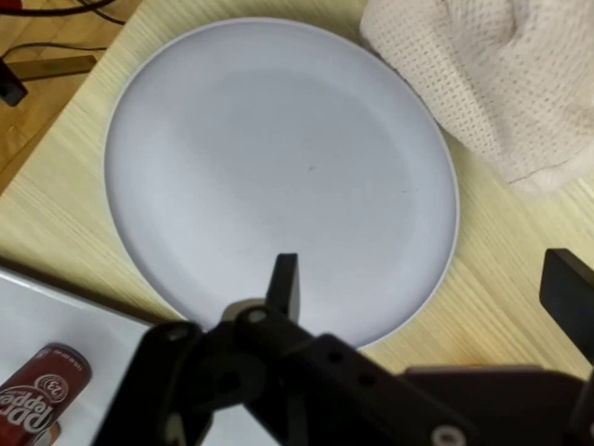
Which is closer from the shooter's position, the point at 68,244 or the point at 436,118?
the point at 436,118

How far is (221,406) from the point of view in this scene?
11.7 centimetres

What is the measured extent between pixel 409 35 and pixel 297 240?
0.17 m

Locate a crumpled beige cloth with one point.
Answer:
(511,93)

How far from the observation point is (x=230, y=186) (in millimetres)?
343

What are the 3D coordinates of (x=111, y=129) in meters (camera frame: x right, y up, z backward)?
(-0.135, 0.068, -0.345)

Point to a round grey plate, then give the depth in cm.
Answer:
[282,155], 32.3 cm

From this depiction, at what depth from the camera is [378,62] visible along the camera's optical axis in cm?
26.8

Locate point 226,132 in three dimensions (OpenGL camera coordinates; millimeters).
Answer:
(-49, 64, -326)

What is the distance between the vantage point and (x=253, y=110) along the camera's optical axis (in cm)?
31.4

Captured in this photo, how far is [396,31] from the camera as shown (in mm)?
256

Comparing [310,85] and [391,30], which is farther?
[310,85]

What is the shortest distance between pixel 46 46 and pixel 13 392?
3.181ft

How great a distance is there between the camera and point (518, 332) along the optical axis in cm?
33.4

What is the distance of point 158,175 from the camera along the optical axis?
0.35 m

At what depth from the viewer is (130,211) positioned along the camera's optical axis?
37.3 centimetres

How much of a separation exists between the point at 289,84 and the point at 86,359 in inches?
13.34

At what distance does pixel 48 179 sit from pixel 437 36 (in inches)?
12.43

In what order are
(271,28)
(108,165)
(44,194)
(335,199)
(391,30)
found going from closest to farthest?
1. (391,30)
2. (271,28)
3. (335,199)
4. (108,165)
5. (44,194)
